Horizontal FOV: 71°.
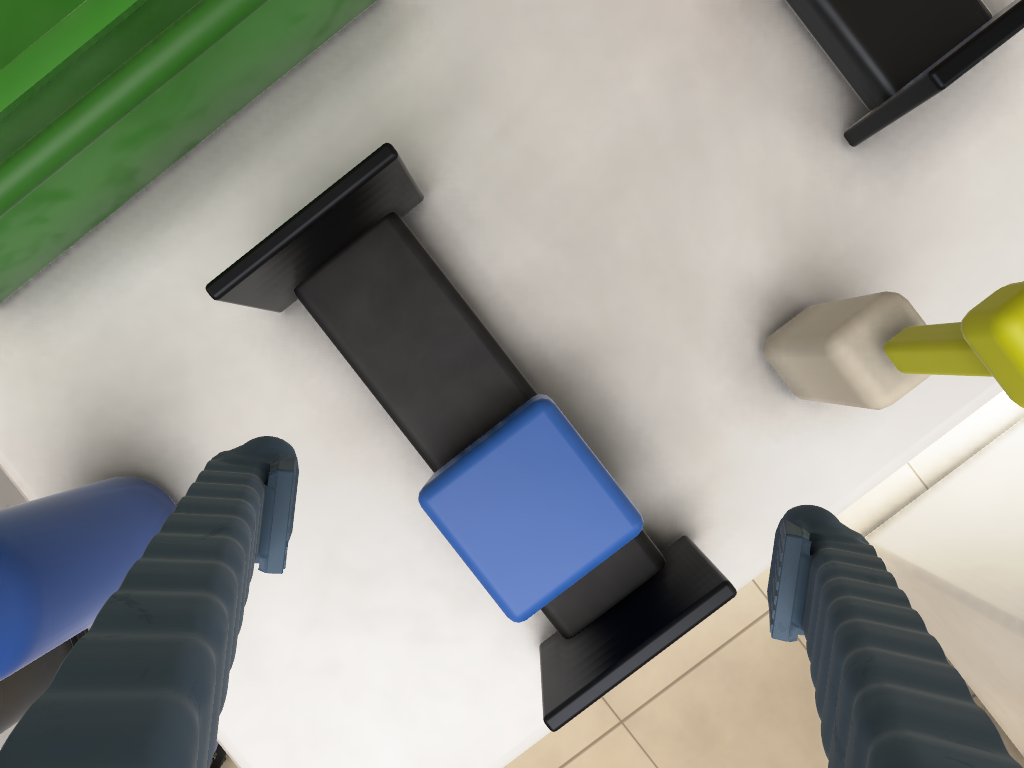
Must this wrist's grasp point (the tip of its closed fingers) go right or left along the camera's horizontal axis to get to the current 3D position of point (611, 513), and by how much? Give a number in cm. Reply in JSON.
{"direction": "right", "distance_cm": 4.4}

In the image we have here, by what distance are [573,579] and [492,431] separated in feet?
0.292

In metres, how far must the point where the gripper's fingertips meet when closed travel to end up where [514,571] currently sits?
0.089

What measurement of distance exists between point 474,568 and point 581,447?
8.5 cm

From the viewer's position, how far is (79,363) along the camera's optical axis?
0.468m

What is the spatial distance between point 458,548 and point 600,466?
8.6 centimetres

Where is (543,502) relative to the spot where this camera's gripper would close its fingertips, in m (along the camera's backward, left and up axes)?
(-0.079, -0.008, -0.003)

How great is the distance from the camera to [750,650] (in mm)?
1324

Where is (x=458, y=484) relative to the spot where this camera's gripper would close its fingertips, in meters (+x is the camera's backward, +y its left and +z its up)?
(-0.079, 0.036, 0.006)

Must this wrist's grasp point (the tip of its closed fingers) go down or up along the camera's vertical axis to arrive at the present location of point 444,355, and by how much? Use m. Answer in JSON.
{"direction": "up", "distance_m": 0.076}

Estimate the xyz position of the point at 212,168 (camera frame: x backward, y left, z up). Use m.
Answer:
(-0.463, 0.191, 0.138)

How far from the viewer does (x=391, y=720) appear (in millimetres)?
473

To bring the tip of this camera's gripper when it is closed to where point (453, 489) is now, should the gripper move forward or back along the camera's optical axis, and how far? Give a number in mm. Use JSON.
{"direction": "forward", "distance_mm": 79}

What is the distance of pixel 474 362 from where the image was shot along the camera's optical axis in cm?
43.4

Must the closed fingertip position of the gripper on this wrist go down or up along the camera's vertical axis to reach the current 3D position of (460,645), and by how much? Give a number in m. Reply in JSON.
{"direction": "down", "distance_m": 0.111}

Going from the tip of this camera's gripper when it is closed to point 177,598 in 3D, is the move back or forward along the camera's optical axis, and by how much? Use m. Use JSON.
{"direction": "back", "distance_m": 0.161}

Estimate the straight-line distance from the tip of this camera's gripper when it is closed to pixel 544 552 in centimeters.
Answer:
8.5

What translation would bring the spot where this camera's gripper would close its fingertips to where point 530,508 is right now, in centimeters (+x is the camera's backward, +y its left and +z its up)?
(-7.9, -0.2, -0.6)

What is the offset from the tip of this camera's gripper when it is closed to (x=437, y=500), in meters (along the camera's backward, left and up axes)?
(-0.080, 0.047, -0.002)

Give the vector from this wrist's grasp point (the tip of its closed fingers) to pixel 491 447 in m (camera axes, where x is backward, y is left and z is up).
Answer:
(-0.079, 0.019, 0.026)
